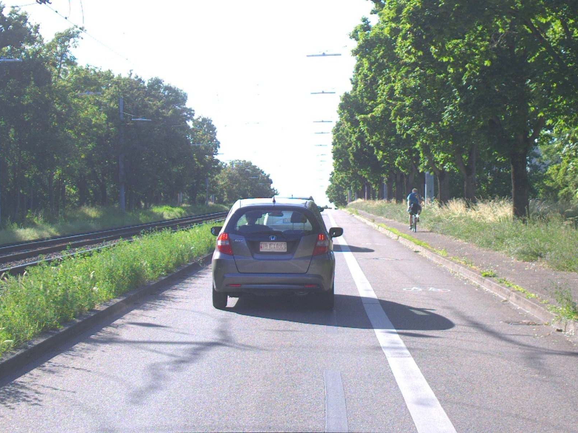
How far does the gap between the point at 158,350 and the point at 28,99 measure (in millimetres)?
55342

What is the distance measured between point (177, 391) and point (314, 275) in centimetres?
615

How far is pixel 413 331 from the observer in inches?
570

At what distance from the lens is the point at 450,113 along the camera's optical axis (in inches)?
1855

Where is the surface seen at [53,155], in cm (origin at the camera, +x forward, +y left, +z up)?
(7651, 1460, 374)

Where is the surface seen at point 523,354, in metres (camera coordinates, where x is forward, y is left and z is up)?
(12.38, -2.34, -1.37)

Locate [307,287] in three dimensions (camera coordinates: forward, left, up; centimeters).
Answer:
(1584, -23, -91)

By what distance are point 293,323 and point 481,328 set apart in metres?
2.27

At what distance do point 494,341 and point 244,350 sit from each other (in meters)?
2.88

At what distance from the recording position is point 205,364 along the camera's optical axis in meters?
11.5

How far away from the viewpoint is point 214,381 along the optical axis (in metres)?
10.3

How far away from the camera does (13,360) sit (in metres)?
10.7

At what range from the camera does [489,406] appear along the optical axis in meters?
9.26

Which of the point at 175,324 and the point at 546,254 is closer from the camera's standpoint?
the point at 175,324

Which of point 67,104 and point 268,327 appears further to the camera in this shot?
point 67,104

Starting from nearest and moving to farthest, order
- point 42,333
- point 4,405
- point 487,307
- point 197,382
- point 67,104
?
point 4,405 → point 197,382 → point 42,333 → point 487,307 → point 67,104

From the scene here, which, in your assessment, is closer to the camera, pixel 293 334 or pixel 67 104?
pixel 293 334

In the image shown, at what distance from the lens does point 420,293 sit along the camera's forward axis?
20.0 metres

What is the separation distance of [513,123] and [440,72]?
3935mm

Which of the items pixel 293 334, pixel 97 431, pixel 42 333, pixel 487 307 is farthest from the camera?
pixel 487 307

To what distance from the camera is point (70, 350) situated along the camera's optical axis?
12278mm

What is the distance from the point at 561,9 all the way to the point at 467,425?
16544 millimetres

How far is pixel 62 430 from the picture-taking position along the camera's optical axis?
821 cm
